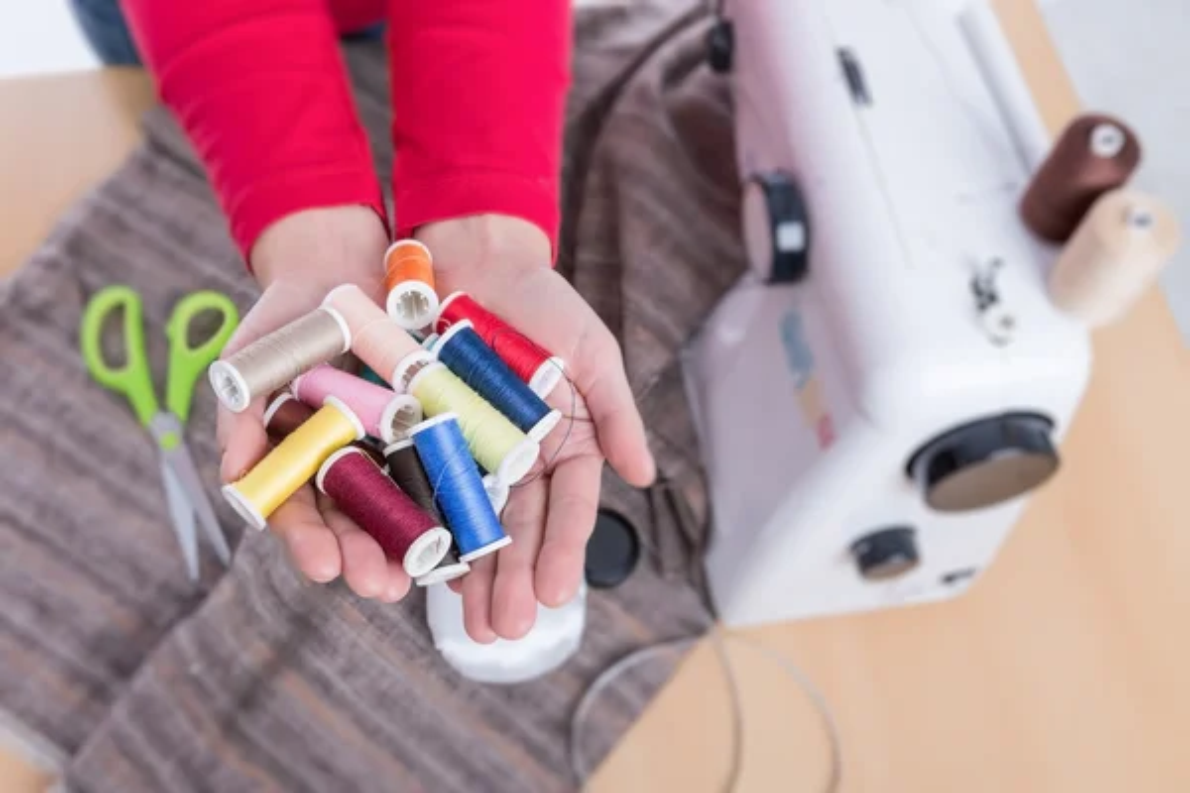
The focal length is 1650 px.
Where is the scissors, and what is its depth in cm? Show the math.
Pixel: (175, 397)
Edge pixels: (129, 288), (197, 579)
Apparent span = sqrt((197 - 129)^2 + (579 - 288)^2) = 299 px
Actual span: about 15.0 cm
Distance = focal length * actual span / apparent span = 1650 * 15.0 / 299 = 82.8 cm
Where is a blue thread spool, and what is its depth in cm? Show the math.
Pixel: (459, 486)
Edge pixels: (431, 419), (486, 554)
Apparent span = sqrt((486 - 431)^2 + (554 - 419)^2) = 146 px
Actual span: about 5.6 cm
Distance = focal length * actual span / apparent span = 1650 * 5.6 / 146 = 63.3 cm
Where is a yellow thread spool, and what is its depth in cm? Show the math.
Pixel: (292, 462)
Edge pixels: (238, 512), (350, 411)
Apparent span = sqrt((350 - 238)^2 + (512 - 411)^2) = 151 px
Actual span: about 5.7 cm
Distance = focal length * actual span / apparent span = 1650 * 5.7 / 151 = 62.3 cm
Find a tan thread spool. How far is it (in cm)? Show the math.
Pixel: (278, 357)
Edge pixels: (215, 393), (346, 322)
Apparent span = sqrt((346 - 215)^2 + (393 - 322)^2) = 149 px
Actual span: about 5.7 cm
Distance = focal length * actual span / apparent span = 1650 * 5.7 / 149 = 63.1 cm
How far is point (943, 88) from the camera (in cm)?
72.6
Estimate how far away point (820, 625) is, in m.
0.836
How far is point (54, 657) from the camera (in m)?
0.798
